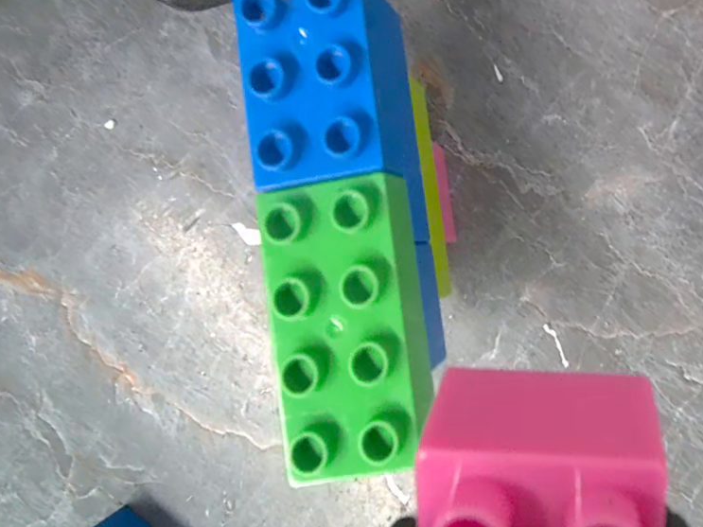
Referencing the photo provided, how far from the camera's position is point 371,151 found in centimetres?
14.5

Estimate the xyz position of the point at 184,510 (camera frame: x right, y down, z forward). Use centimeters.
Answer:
(-5.3, 8.0, 26.6)

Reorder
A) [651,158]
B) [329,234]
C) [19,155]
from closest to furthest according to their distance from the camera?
[329,234], [651,158], [19,155]

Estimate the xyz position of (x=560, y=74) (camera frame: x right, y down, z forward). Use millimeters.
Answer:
(72, -61, 207)

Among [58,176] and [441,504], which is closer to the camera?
[441,504]

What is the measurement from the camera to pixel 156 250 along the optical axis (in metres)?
0.26

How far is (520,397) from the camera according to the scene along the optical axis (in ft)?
0.29

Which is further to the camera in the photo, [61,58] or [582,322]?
[61,58]

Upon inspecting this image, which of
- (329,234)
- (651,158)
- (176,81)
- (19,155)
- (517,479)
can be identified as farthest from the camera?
(19,155)

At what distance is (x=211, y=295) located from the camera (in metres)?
0.26

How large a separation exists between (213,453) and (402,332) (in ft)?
0.46

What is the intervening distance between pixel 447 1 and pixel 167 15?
103mm

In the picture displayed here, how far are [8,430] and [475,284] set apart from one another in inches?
7.08

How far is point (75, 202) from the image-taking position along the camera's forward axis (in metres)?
0.27

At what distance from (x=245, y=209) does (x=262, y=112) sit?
0.10 meters

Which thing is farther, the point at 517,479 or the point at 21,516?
the point at 21,516

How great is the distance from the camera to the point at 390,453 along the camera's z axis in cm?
14.4

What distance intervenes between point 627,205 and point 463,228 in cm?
5.8

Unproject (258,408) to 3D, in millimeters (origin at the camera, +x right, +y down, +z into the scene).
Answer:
(-28, 47, 253)

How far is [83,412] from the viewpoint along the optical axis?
276 millimetres

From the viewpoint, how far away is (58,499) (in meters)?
0.28

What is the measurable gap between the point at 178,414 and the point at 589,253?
15.8 centimetres

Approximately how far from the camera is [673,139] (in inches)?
7.69
